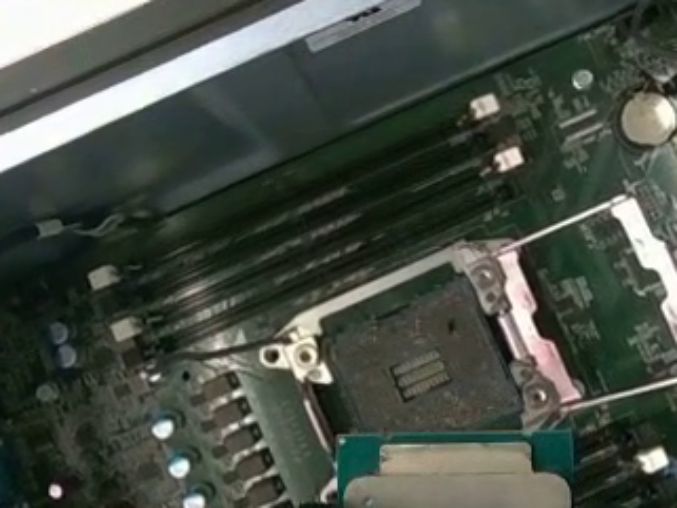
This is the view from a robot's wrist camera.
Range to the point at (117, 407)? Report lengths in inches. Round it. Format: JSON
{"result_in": 12}
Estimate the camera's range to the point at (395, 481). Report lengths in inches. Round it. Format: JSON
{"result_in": 6}
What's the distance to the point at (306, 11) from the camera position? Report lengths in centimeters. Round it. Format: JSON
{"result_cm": 16}
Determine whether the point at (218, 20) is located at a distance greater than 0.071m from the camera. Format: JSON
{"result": true}
